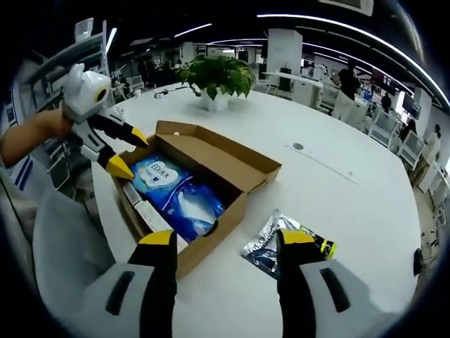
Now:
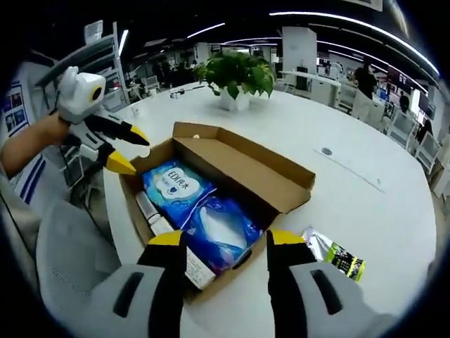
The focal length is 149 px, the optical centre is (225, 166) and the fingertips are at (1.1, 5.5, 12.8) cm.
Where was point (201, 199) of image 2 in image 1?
[179, 185]
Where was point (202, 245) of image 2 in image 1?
[179, 221]
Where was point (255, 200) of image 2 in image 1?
[224, 184]
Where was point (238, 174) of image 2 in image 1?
[211, 165]
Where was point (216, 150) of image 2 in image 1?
[193, 145]
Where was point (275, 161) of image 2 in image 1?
[246, 154]
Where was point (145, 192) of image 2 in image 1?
[131, 183]
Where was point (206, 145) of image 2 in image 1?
[185, 141]
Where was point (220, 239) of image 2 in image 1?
[193, 215]
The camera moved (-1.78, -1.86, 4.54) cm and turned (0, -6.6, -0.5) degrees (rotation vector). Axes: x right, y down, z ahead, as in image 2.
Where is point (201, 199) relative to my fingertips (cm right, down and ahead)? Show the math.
Same point in image 1: (179, 185)
Lens distortion: small
Corrected for the turn = (179, 185) rotated by (0, 6.6, 0.5) degrees = (197, 184)
Disparity in y = 184 − 199 = -15 px
Pixels from centre = 184 − 166 = 18 px
Depth = (focal length × move down − pixels from centre × move ahead) ÷ disparity = (149 × (-1.86) − 18 × 4.54) ÷ (-15) = (-277.14 − 81.72) ÷ (-15) = -358.86 ÷ (-15) = 23.9 cm
Right of the camera ≈ -4.0 cm
Down from the camera ≈ 5.4 cm
From the fingertips = (right, down, depth) − fingertips = (-4.0, 5.4, 23.9) − (1.1, 5.5, 12.8) = (-5.1, -0.1, 11.1) cm
If I closed now, would that point be between the fingertips? no
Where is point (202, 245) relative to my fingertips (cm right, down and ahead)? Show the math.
Same point in image 1: (179, 221)
Lens distortion: too large to triangulate
Depth ≈ 17.3 cm
Right of the camera ≈ -3.0 cm
Down from the camera ≈ 10.3 cm
From the fingertips = (right, down, depth) − fingertips = (-3.0, 10.3, 17.3) − (1.1, 5.5, 12.8) = (-4.1, 4.8, 4.5) cm
If I closed now, would that point be between the fingertips? no
